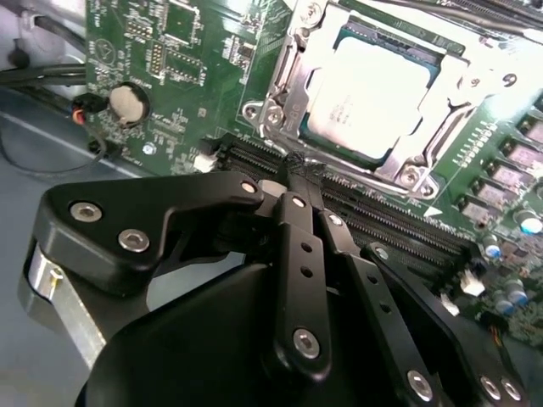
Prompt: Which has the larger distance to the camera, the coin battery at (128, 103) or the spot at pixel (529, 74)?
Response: coin battery at (128, 103)

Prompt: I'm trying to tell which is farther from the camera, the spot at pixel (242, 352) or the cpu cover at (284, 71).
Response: cpu cover at (284, 71)

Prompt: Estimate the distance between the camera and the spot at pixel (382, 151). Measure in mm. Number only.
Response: 152

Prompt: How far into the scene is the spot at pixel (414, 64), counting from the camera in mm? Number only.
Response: 130

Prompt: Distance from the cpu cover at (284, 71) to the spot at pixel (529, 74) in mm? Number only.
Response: 95

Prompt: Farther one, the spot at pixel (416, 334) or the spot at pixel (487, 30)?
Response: spot at pixel (487, 30)

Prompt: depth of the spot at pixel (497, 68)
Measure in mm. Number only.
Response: 128

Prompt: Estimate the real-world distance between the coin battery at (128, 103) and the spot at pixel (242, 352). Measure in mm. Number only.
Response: 158

